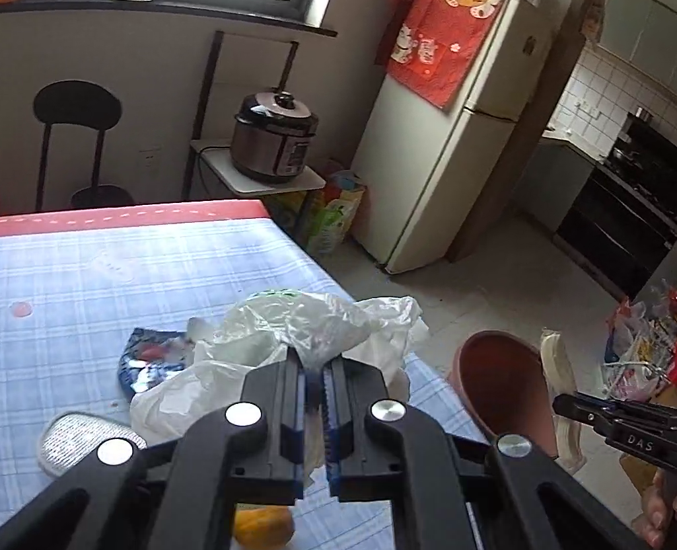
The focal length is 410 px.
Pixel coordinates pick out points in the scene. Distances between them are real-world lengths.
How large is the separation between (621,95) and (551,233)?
1470 mm

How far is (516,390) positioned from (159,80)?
1.379 m

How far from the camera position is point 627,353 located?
1.844m

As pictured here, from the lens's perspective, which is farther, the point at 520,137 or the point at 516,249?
the point at 516,249

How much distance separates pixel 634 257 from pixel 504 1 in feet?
7.930

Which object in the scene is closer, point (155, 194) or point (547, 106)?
point (155, 194)

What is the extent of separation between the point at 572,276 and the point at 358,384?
10.619 feet

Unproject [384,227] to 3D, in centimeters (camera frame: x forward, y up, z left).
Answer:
(188.2, 22.1, -21.3)

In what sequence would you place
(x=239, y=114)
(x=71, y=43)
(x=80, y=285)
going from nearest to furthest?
(x=80, y=285)
(x=71, y=43)
(x=239, y=114)

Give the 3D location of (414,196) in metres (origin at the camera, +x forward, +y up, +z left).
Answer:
(1.714, 0.333, -0.330)

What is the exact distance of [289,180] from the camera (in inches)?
54.87

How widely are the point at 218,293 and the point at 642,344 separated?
2288 mm

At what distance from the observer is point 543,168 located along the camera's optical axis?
3021mm

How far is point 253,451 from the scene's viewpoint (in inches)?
2.88

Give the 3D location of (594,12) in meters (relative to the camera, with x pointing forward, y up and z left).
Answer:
(1.359, 1.206, -1.278)

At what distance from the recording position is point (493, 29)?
4.086 ft

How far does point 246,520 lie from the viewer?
0.277 m

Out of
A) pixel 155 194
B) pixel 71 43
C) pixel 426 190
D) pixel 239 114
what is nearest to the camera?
pixel 71 43

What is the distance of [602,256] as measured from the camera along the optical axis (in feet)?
9.274

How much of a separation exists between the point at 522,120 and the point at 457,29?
0.642 metres

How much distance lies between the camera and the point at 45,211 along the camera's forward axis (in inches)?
46.90

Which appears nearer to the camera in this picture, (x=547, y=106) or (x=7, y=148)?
(x=7, y=148)

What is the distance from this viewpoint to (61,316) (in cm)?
38.2
